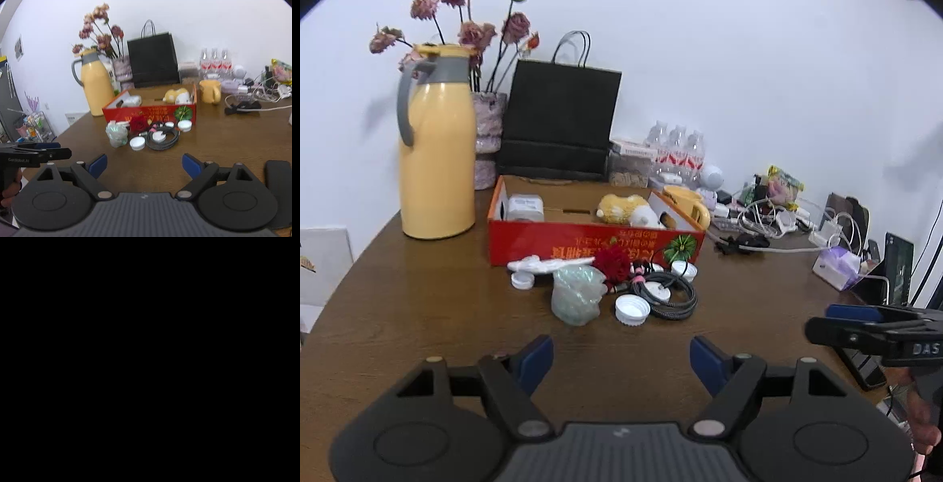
Input: Between point <40, 158> and the red cardboard box at pixel <151, 113>, which is further from where the shot was taken?
Output: red cardboard box at pixel <151, 113>
Input: Quick one: depth of the yellow thermos jug at pixel <95, 85> in inches? Just the number.
Output: 21.8
Input: Which is more close to camera, the yellow mug at pixel <210, 91> or the crumpled plastic bag at pixel <117, 134>?
Output: crumpled plastic bag
Input: Is it the case that the yellow-and-white plush toy at pixel <176, 94> is closer to the camera than the red flower at pixel <138, 124>? True or false?
Output: false
Input: Where along the depth axis is point <190, 32>, counting from the camera in inches? Just the number.
Output: 23.7
Input: I want to know how far point <66, 107> is from the camera. (in inches) Just the number.
Output: 49.7
